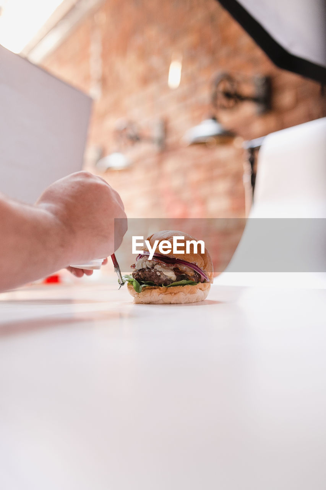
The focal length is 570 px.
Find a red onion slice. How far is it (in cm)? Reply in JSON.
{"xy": [175, 262], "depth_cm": 60.2}
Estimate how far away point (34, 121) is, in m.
0.71
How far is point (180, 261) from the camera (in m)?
0.60
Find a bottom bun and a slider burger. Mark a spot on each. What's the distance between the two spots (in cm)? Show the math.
Bottom bun: pixel (171, 294), depth: about 58.9 cm
Slider burger: pixel (171, 272), depth: about 59.7 cm
Gap across the image: about 2.3 cm
Depth gap = 59.7 - 58.9 = 0.8 cm
Distance = sqrt(gap across the image^2 + depth gap^2) = sqrt(2.3^2 + 0.8^2) = 2.4 cm
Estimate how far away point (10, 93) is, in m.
0.68
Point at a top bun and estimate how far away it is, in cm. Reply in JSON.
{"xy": [186, 257], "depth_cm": 60.7}
